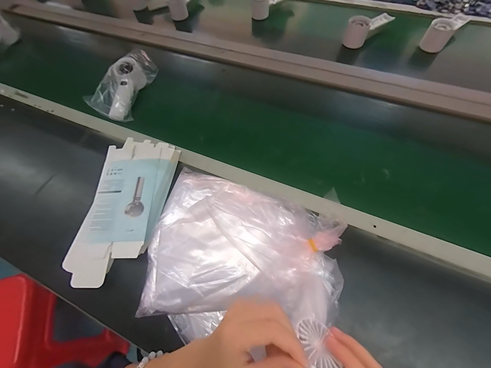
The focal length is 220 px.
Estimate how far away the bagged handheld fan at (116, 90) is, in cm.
54.2
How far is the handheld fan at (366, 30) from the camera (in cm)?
60.8
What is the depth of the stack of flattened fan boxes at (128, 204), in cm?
41.4
